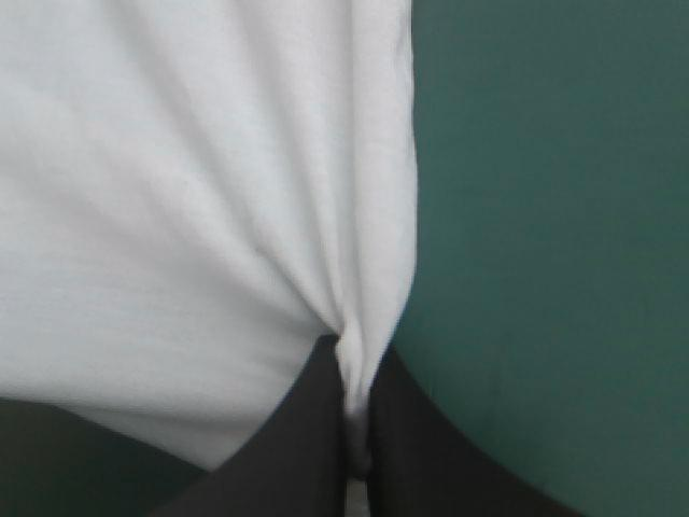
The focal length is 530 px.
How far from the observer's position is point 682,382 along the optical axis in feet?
0.579

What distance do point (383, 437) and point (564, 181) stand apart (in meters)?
0.147

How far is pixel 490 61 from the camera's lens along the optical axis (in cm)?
20.7

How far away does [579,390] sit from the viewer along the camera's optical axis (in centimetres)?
17.7

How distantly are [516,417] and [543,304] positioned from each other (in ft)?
0.128

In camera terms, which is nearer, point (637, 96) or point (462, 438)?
point (462, 438)

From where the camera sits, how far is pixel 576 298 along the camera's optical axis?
0.605 feet

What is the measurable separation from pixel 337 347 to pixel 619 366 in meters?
0.117

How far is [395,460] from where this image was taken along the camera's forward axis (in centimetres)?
7.4

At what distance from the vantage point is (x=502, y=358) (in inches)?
7.12

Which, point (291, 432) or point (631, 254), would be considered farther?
point (631, 254)

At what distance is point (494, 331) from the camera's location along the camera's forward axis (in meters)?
0.183

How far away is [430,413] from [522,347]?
0.107m

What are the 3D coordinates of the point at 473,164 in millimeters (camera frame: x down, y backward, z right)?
(-26, -197, 48)

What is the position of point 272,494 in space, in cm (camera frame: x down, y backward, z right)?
(3.1, -6.3, -0.8)

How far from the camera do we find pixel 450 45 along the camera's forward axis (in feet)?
0.686
